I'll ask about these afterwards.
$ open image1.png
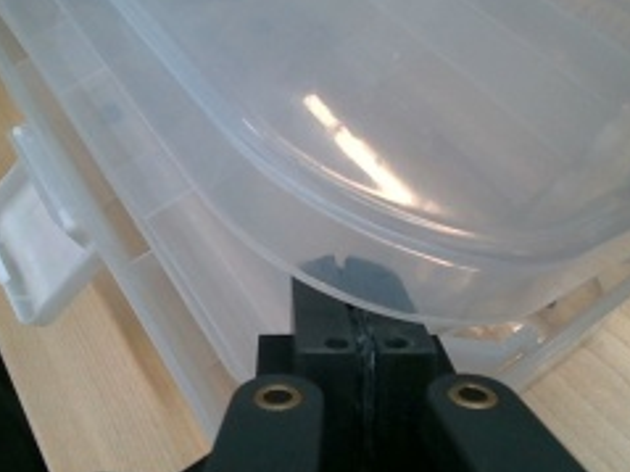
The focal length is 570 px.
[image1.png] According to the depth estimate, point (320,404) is 7 centimeters from the camera.
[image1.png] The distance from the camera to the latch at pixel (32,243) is 23 centimeters.
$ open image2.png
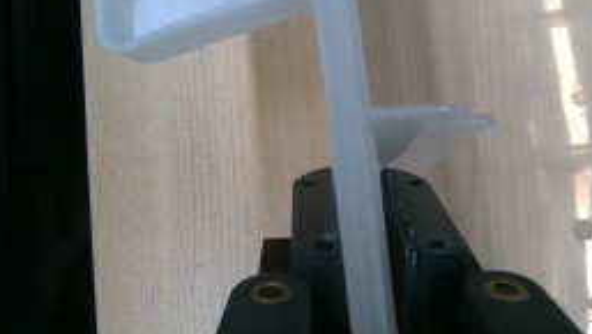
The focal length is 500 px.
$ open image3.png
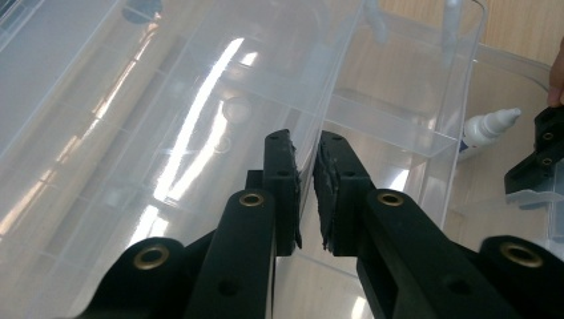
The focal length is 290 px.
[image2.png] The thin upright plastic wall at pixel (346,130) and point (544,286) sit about 12 centimeters from each other.
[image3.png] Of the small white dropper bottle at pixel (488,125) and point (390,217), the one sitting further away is the small white dropper bottle at pixel (488,125).
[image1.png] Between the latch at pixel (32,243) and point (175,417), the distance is 10 centimeters.
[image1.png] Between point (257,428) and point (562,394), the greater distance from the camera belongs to point (562,394).
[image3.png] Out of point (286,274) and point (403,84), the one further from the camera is point (403,84).
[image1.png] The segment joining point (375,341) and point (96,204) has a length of 15 centimeters.
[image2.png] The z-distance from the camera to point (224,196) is 17 centimeters.
